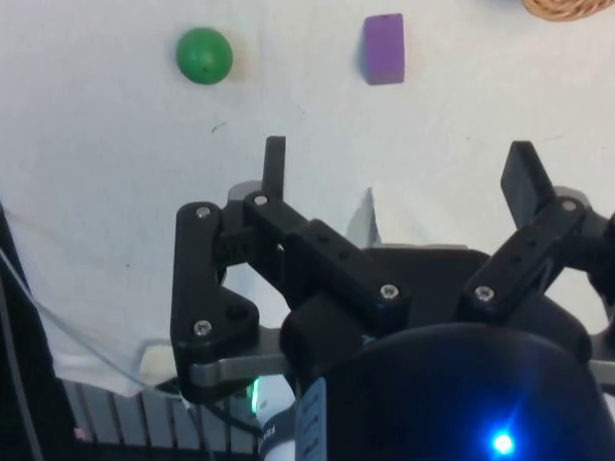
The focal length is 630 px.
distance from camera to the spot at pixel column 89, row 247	67.3 cm
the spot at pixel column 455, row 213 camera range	61.2 cm
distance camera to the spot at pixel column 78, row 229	65.8 cm
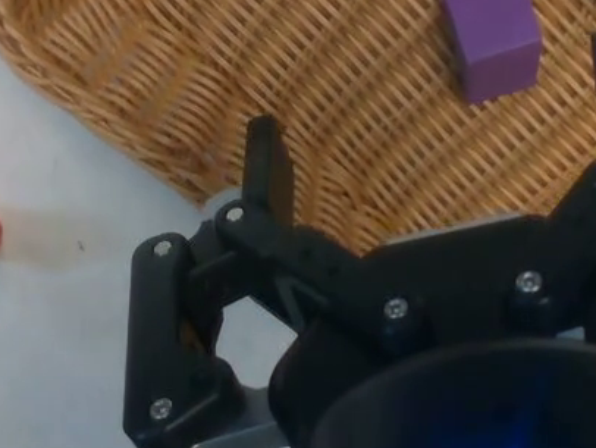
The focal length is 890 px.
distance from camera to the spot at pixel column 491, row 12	33.5 cm
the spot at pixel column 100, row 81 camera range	33.3 cm
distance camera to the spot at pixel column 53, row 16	32.5 cm
